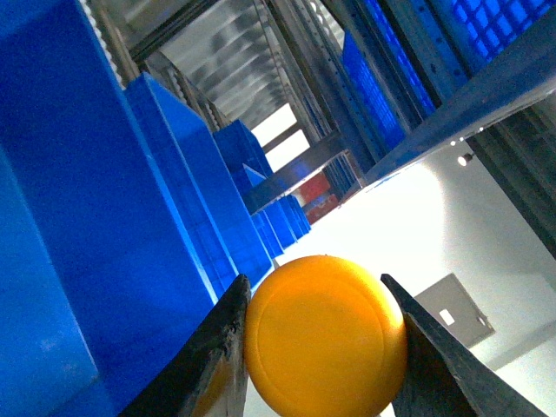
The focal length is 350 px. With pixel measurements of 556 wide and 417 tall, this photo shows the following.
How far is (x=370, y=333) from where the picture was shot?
77 millimetres

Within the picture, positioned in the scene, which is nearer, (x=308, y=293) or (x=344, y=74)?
(x=308, y=293)

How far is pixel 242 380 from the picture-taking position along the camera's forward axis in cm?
9.1

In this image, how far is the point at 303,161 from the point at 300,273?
2.952 ft

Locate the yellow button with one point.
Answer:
[326, 322]

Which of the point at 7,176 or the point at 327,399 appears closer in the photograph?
the point at 327,399

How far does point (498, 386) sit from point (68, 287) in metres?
0.429

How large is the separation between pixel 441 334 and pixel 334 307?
0.024 meters

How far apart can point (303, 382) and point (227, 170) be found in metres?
0.794

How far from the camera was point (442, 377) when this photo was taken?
0.219ft

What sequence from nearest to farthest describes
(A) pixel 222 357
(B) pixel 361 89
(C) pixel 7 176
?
1. (A) pixel 222 357
2. (C) pixel 7 176
3. (B) pixel 361 89

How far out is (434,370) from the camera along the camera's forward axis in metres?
0.069

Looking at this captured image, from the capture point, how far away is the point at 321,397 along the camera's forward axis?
75 mm

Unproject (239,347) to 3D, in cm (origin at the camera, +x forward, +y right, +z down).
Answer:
(8.2, -0.9, 3.2)

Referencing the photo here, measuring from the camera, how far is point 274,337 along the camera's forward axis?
0.257 feet

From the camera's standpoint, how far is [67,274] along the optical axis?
0.387 meters

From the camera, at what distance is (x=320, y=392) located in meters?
0.075

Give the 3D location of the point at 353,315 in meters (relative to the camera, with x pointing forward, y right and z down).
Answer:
(0.078, 0.017, 0.023)
